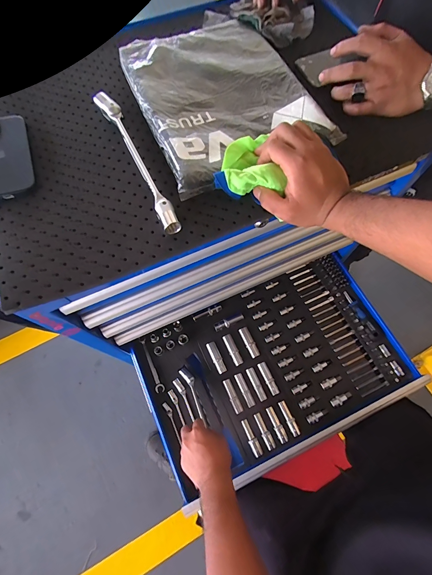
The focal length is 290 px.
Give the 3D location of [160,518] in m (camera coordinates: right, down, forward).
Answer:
(-0.200, 0.830, 1.033)

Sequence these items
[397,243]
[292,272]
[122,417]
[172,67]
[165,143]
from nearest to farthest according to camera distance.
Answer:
[397,243], [165,143], [172,67], [292,272], [122,417]

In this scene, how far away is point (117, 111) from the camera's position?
43.0 centimetres

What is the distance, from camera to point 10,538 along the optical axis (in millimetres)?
1055

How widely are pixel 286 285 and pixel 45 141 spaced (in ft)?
1.955

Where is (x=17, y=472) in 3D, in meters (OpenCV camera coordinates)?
(-0.778, 0.725, 1.129)

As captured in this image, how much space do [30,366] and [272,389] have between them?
109.8 centimetres

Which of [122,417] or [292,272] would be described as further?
[122,417]

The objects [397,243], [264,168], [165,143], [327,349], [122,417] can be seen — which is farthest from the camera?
[122,417]

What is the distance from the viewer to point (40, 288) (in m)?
0.331

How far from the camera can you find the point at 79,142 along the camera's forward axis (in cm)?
43.2

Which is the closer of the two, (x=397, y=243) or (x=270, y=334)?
(x=397, y=243)

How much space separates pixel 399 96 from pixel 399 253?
0.277 metres

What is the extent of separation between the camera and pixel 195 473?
0.507 m

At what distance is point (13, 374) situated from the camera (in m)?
1.242

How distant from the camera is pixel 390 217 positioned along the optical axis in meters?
0.297

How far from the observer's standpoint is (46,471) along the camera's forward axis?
1133 mm

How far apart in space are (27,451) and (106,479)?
0.354 meters

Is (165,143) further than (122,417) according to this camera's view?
No

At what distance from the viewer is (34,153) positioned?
0.419m

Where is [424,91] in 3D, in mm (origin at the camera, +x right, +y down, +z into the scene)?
(294, -276, 406)

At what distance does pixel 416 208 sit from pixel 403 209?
0.011 metres

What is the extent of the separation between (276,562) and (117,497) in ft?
2.911
